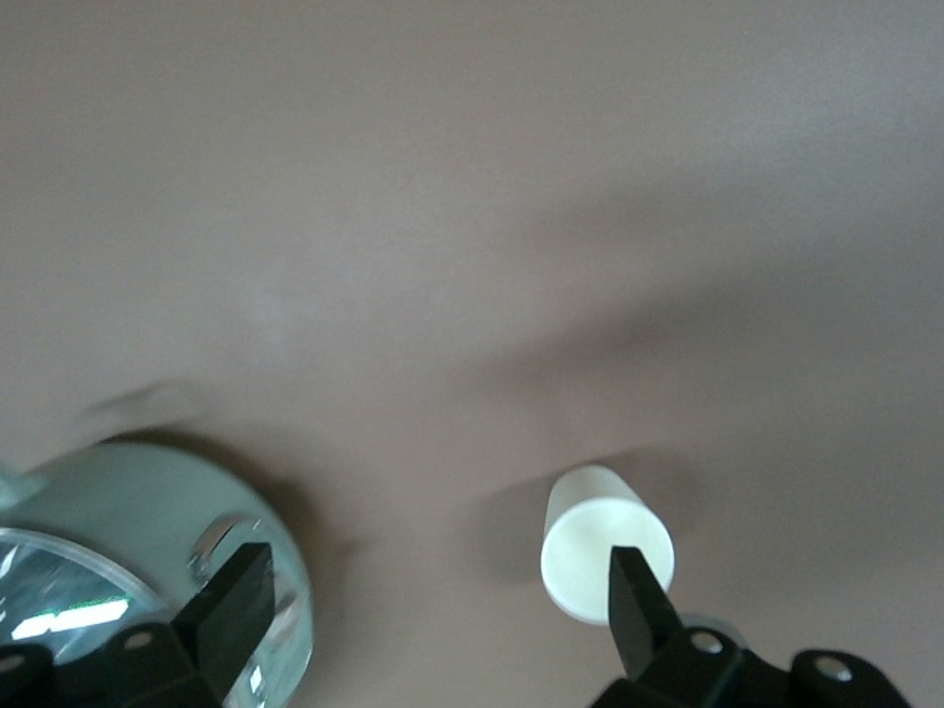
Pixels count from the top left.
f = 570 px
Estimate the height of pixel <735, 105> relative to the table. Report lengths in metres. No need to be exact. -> 0.00m
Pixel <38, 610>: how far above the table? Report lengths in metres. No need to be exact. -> 0.08m
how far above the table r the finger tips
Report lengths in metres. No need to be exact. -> 0.24m
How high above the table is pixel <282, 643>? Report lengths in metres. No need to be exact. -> 0.09m
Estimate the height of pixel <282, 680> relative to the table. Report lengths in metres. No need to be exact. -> 0.09m
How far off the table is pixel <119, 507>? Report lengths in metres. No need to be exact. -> 0.10m
